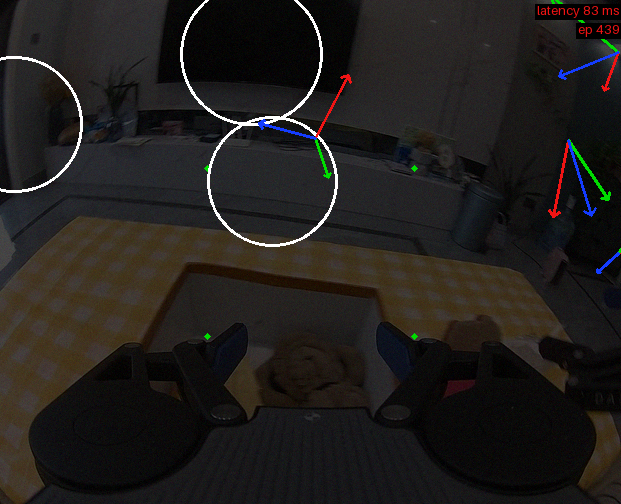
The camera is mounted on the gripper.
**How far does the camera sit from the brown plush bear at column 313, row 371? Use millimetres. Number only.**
280

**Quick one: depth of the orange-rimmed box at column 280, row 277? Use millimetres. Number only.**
309

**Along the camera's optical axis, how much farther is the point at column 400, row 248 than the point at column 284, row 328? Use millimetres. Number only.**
1167

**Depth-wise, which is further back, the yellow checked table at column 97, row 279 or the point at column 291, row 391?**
yellow checked table at column 97, row 279

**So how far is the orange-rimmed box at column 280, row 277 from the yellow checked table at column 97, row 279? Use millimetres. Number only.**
335

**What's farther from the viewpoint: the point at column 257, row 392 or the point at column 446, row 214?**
point at column 446, row 214

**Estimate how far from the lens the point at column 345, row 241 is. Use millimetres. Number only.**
1481

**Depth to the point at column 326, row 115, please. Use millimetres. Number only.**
1691

